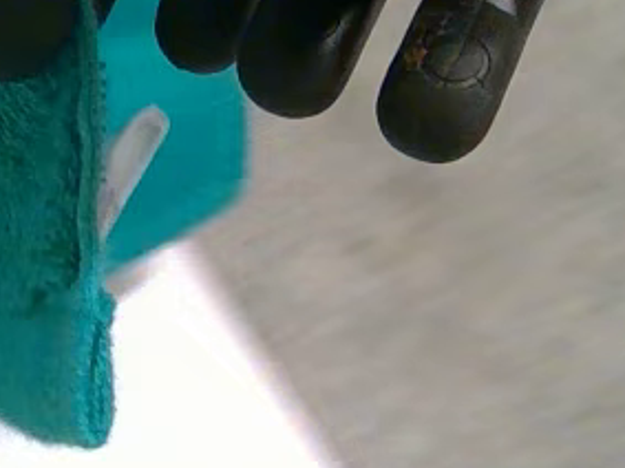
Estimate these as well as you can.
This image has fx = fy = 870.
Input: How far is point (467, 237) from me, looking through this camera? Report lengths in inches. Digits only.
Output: 23.9
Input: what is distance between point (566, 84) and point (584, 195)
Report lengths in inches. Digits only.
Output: 2.8
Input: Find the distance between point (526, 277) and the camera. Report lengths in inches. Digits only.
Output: 23.9
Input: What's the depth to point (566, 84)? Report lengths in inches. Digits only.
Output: 22.6
